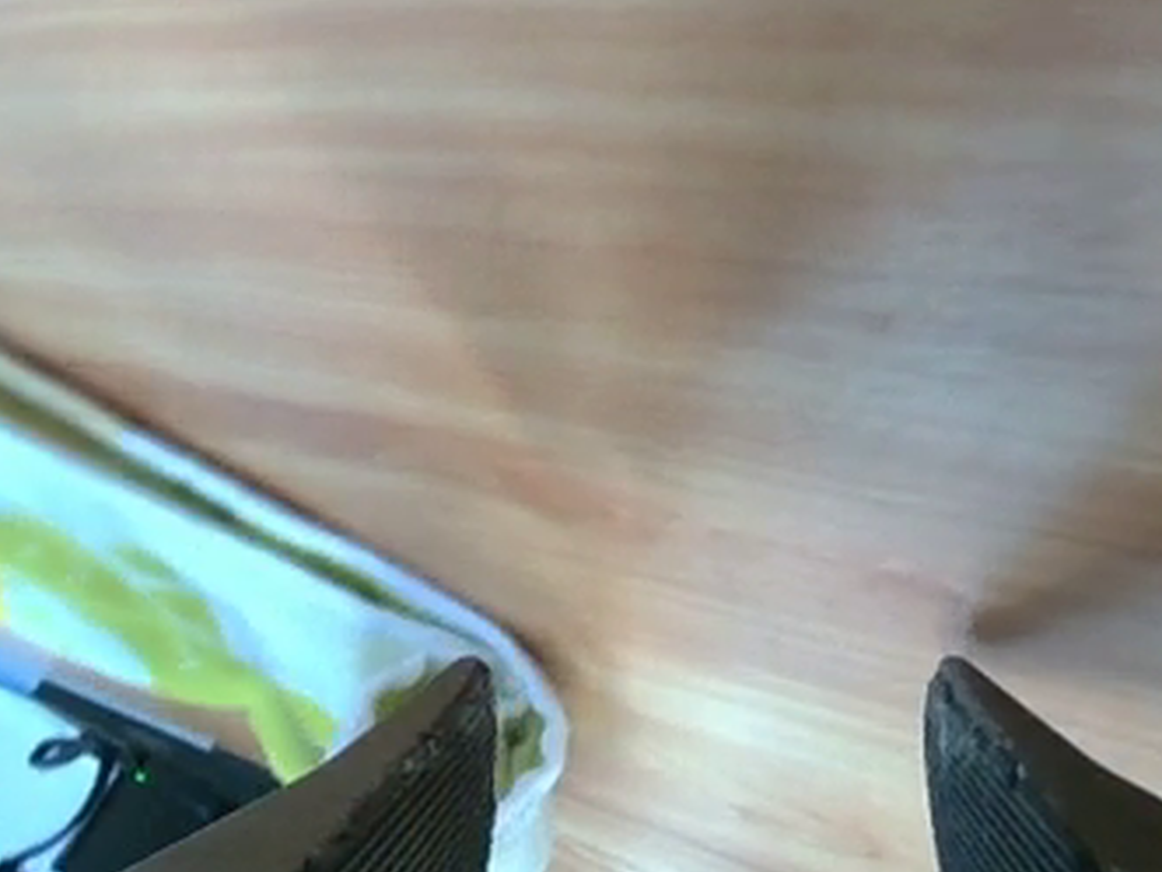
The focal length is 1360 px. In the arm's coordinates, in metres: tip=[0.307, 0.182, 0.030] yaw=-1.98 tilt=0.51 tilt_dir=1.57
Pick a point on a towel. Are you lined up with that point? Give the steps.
Towel: at (75, 534)
Spot straight below the gripper: (776, 573)
Gap right in the image ≈ -0.137 m
Gap up in the image ≈ -0.084 m (as if seen from straight overhead; perspective puts the point's pixel above the landing spot)
Image right, in the arm's axes = (cos(yaw), sin(yaw)) = (cos(-1.98), sin(-1.98)) = (-0.398, -0.917)
Image up, in the arm's axes = (-sin(yaw), cos(yaw)) = (0.917, -0.398)
Move = gap right × image right + gap up × image up = -0.137 × (-0.398, -0.917) + (-0.084) × (0.917, -0.398) = (-0.023, 0.159) m
New position = tip + move = (0.307, 0.182) + (-0.023, 0.159) = (0.284, 0.341) m
Length of the move = √((-0.023)² + 0.159²) = 0.161 m
Lined up (within 0.02 m)? 0.161 ≥ 0.02, so no
